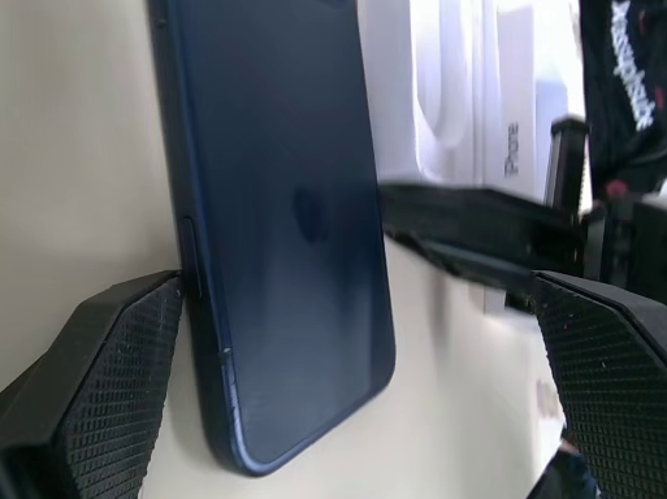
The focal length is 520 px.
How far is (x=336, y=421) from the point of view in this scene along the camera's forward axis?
0.130 m

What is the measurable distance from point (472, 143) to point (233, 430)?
185 mm

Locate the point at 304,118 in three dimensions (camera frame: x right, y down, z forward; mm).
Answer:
(-7, -31, 122)

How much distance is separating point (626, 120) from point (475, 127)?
86.2cm

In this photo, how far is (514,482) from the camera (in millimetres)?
297

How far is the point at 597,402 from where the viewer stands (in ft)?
0.262

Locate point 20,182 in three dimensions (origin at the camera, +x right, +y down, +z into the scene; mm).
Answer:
(-50, -11, 78)

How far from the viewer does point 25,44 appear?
7.9 centimetres

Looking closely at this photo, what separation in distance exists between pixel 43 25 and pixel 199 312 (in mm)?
57

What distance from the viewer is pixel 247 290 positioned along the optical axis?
10.3cm

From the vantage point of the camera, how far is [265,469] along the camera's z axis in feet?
0.345

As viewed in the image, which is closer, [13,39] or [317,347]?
[13,39]

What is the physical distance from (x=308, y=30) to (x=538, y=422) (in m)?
0.311

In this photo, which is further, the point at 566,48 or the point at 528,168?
the point at 566,48

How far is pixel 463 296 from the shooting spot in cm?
23.7

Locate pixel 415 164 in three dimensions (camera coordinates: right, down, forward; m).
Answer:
(0.025, -0.026, 0.155)

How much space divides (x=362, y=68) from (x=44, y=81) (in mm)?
90

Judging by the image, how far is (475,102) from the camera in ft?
0.802

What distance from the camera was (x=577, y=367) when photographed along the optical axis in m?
0.086

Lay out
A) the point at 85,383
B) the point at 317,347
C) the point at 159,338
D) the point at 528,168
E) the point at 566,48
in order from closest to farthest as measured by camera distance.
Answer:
the point at 85,383
the point at 159,338
the point at 317,347
the point at 528,168
the point at 566,48

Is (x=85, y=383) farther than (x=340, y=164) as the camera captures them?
No

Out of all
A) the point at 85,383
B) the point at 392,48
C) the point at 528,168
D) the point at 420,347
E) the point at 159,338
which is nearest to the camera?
the point at 85,383

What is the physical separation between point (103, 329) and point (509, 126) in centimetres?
25.0
